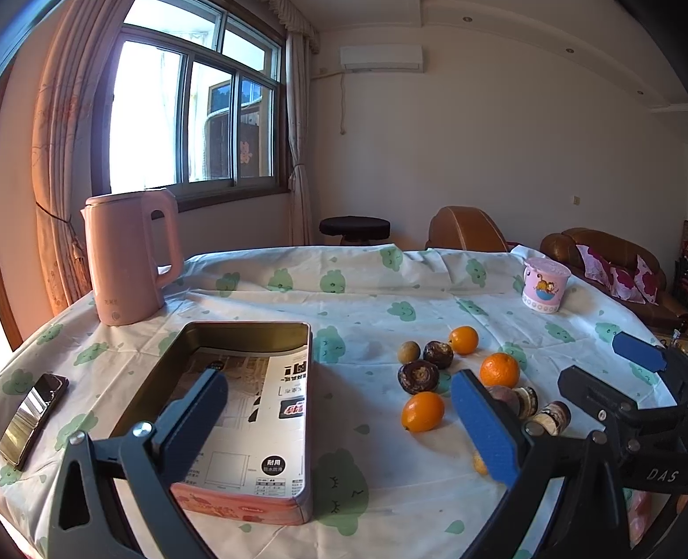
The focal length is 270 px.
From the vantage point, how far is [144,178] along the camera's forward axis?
1022 millimetres

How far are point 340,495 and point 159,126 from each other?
1.643 m

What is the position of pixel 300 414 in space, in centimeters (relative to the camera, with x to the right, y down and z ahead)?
(-3.8, 11.9, 21.5)

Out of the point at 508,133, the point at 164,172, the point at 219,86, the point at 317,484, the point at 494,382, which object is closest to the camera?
the point at 317,484

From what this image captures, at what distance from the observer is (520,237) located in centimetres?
226.9

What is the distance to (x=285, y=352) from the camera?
11.79 inches

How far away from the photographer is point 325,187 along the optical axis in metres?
2.583

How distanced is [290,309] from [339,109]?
8.375 ft

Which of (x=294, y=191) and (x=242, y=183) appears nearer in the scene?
(x=242, y=183)

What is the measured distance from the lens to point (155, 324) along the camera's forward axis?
13.63 inches

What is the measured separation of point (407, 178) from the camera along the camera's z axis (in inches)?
93.83

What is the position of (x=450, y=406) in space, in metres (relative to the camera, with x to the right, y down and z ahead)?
(0.105, 0.121, 0.226)

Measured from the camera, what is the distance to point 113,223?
0.294 meters

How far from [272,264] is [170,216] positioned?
0.667ft

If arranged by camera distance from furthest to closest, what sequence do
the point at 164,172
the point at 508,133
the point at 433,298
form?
the point at 508,133 → the point at 164,172 → the point at 433,298

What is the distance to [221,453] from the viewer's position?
16.8 cm

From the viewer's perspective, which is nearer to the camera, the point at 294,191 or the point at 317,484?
the point at 317,484

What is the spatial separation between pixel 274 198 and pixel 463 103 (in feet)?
6.543

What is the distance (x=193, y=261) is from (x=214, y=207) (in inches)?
46.68

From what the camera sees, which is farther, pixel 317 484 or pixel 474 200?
pixel 474 200

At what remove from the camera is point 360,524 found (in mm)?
121

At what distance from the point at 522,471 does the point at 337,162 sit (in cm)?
271.4

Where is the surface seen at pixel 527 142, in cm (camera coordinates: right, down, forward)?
(178.5, -136.0, 192.9)
